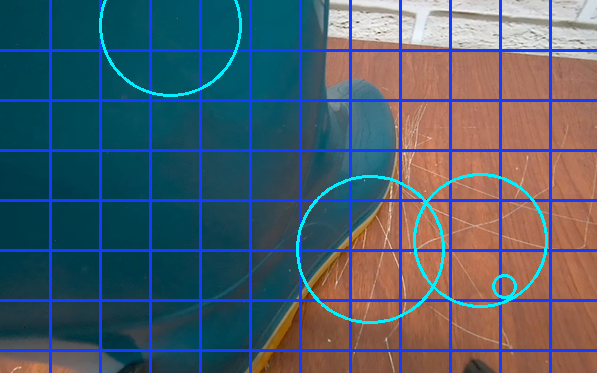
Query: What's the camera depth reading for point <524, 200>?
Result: Maybe 21.5 cm.
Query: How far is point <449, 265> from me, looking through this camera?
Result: Somewhere near 18.7 cm.
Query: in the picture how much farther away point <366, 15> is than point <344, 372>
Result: Just about 22.8 cm.
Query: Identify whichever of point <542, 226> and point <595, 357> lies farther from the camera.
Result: I'd go with point <542, 226>.
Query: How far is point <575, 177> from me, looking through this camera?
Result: The depth is 22.6 cm.
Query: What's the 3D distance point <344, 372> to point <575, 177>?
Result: My estimate is 21.3 cm.
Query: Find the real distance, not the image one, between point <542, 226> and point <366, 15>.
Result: I'd say 29.0 cm.
